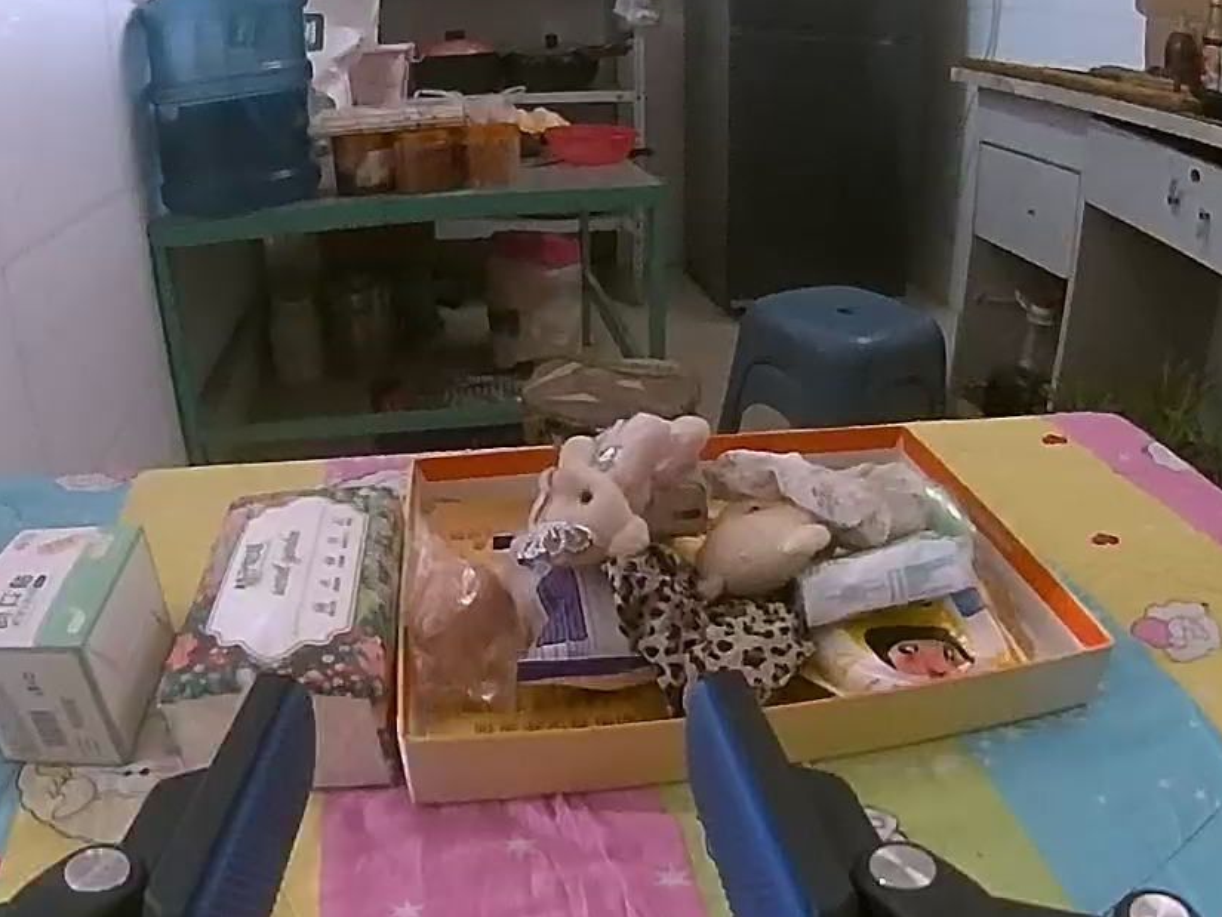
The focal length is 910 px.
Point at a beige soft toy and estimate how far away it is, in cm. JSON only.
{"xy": [763, 544], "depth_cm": 36.7}
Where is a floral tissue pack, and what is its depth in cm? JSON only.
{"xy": [296, 603], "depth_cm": 34.1}
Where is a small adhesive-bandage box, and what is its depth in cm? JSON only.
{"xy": [67, 640], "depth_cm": 31.2}
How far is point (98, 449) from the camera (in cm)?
109.4
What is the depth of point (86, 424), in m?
1.057
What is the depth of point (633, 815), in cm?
30.5
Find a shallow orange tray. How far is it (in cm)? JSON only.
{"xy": [1037, 588], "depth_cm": 38.0}
